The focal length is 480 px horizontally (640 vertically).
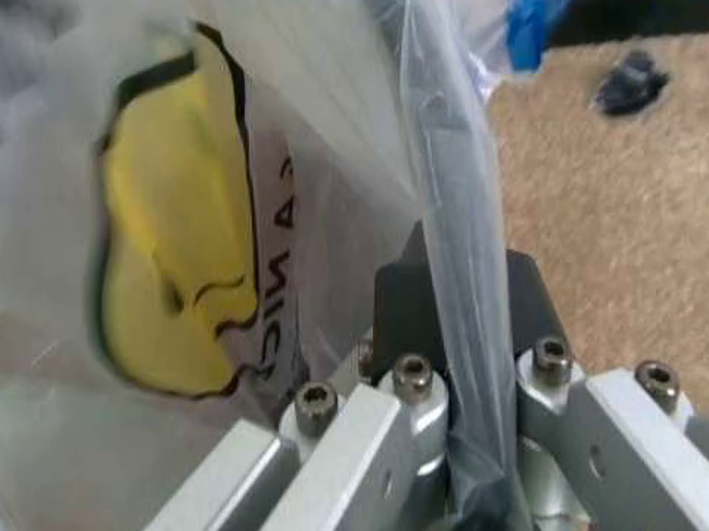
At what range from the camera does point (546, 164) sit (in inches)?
15.36

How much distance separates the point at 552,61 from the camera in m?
0.41

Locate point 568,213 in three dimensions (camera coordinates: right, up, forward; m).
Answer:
(0.172, 0.031, 0.371)

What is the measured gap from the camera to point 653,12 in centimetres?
37.0

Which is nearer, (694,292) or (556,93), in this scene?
(694,292)

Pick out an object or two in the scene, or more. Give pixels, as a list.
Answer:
- bag [456, 269]

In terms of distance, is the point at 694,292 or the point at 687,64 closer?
the point at 694,292

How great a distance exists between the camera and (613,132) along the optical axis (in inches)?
14.88

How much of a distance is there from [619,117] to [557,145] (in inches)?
2.08

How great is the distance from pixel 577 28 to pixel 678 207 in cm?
14.3

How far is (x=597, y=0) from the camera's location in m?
0.37

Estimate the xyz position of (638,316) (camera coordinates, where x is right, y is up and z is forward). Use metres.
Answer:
(0.206, -0.028, 0.331)

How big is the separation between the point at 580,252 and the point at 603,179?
0.05 m

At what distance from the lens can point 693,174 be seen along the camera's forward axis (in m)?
0.35

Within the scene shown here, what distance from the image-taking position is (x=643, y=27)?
0.38 m

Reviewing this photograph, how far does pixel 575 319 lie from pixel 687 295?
0.256 feet

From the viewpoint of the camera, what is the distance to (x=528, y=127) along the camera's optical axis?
0.41 m
